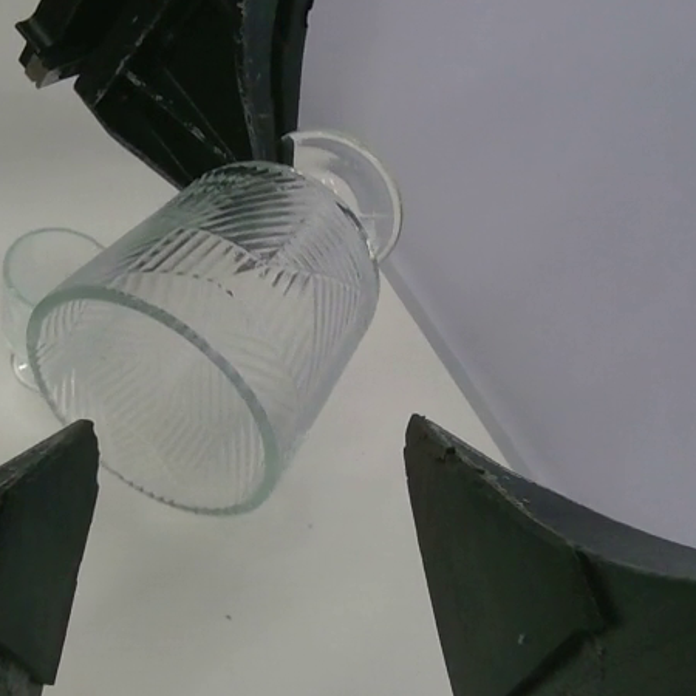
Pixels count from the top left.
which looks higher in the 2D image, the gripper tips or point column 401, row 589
The gripper tips.
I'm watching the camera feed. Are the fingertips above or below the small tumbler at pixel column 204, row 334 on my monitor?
Below.
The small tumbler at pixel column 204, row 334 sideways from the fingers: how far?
Left 1.0 cm.
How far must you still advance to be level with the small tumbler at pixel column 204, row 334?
0.6 cm.
